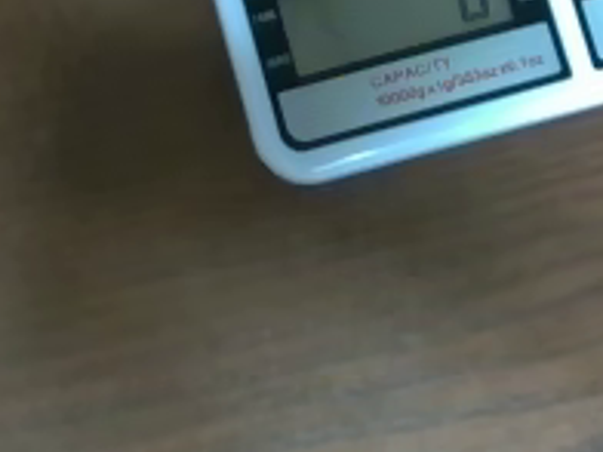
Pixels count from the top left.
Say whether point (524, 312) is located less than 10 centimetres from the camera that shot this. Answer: No.
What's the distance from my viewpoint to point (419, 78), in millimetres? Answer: 223 millimetres, roughly.
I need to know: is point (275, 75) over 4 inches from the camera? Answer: Yes.
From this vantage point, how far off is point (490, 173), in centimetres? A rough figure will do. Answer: I'd say 24 centimetres.
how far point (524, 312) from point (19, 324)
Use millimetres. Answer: About 115 millimetres, straight-line.
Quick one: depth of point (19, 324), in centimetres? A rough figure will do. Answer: Roughly 23 centimetres from the viewpoint.
